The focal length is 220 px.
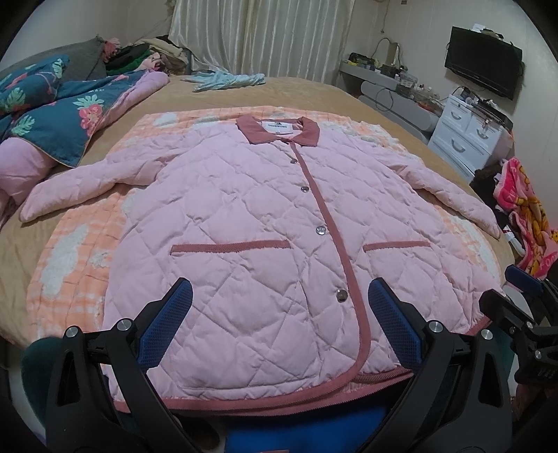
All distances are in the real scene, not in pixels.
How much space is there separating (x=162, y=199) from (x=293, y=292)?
9.24 inches

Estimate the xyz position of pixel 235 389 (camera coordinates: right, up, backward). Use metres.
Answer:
(-0.041, -0.158, -0.154)

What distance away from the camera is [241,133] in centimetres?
50.4

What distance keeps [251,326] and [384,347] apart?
14.7 cm

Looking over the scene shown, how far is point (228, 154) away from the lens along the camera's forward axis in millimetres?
422

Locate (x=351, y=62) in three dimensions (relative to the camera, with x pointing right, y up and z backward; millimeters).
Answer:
(997, 2194, -2218)

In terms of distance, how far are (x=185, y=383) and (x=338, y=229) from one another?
0.273 m

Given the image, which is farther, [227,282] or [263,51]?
[263,51]

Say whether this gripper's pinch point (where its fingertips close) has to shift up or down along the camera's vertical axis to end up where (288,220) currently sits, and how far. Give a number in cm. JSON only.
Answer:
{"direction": "up", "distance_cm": 3.8}

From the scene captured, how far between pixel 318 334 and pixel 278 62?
296.2cm

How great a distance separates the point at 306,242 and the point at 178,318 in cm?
20.5

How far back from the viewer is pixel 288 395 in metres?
0.158

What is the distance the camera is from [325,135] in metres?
0.561

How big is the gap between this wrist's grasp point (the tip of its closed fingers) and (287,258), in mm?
118

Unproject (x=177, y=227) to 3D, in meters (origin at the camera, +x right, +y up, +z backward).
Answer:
(-0.133, -0.006, -0.262)

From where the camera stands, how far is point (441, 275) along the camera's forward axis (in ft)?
0.787

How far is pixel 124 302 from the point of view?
176 mm

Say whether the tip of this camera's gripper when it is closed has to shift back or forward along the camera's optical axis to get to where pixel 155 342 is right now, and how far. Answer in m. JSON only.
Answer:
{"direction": "back", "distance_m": 0.067}

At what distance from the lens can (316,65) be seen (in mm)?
2293

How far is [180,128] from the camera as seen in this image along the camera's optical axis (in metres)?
0.572

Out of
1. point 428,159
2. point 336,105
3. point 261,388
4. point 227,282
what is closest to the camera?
point 261,388

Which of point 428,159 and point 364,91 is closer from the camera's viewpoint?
point 428,159

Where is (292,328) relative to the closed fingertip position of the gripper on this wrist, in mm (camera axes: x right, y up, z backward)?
(14, -73, -68)

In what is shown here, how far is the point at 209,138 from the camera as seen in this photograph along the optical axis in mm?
466

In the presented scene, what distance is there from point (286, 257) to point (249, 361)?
0.126 metres

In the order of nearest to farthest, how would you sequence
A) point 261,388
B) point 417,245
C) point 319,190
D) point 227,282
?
point 261,388 → point 227,282 → point 417,245 → point 319,190

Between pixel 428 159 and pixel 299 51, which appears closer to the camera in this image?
pixel 428 159
